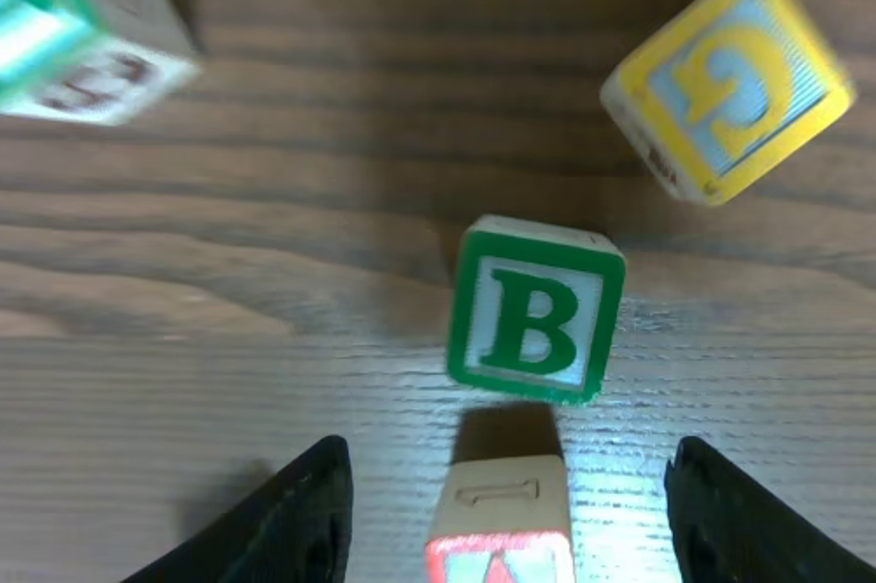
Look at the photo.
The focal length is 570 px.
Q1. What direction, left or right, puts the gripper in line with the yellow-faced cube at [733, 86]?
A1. right

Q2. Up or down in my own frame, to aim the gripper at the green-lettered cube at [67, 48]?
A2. up

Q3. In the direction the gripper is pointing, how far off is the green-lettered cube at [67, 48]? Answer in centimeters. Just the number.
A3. 4.0

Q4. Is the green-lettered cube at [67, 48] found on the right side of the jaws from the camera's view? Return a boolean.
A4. False

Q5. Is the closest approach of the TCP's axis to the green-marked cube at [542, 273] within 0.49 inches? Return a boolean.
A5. False

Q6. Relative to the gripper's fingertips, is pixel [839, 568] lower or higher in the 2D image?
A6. Lower

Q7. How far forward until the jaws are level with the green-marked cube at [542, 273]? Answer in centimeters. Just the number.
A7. 2.2

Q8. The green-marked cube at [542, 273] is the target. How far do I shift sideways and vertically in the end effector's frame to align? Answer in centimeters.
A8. right 0.8 / up 2.6

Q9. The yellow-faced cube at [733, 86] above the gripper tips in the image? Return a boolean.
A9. True

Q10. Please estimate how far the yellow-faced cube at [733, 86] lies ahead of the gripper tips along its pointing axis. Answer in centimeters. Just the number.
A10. 3.0

